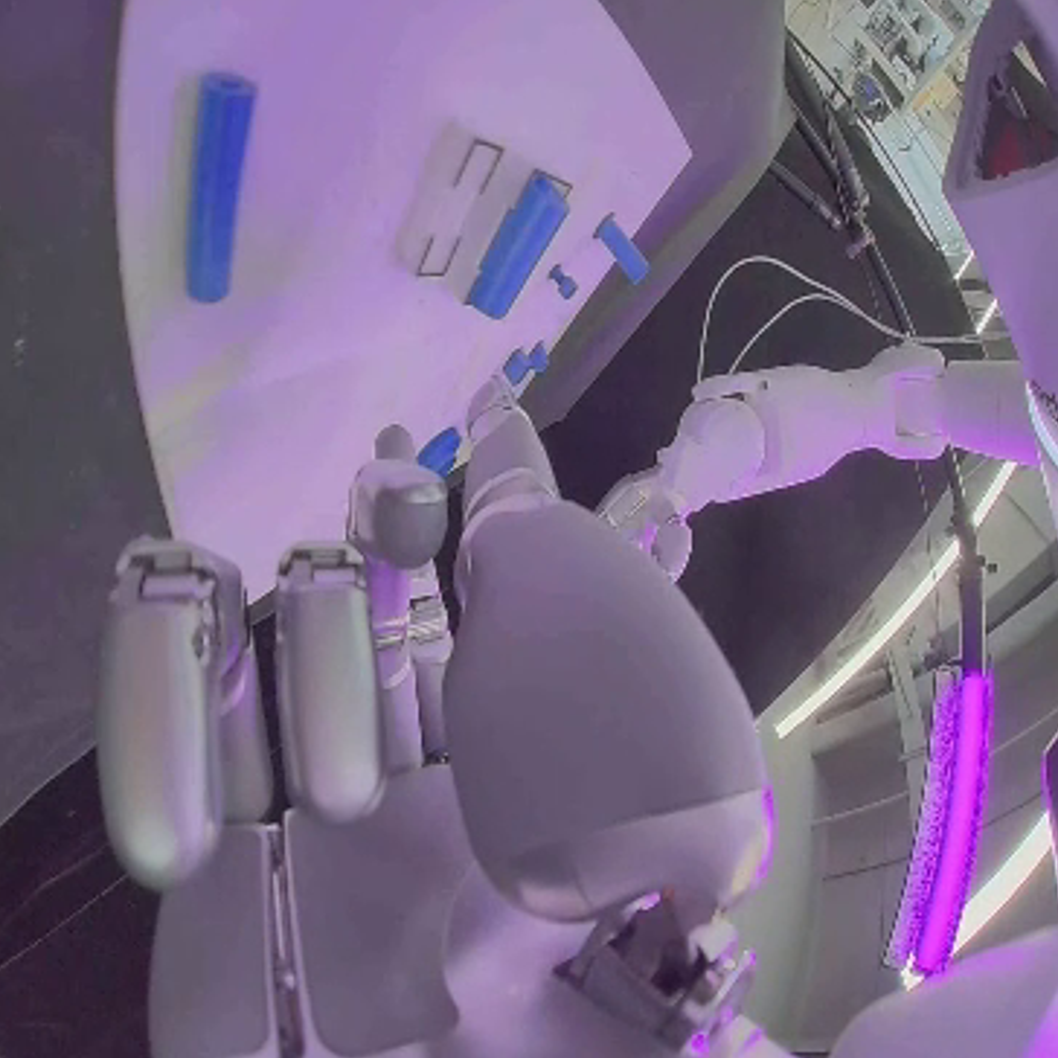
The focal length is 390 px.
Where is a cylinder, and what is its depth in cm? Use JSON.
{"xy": [521, 239], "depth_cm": 16.5}
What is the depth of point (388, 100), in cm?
9.5
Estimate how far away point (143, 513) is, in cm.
14.5
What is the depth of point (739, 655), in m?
1.006
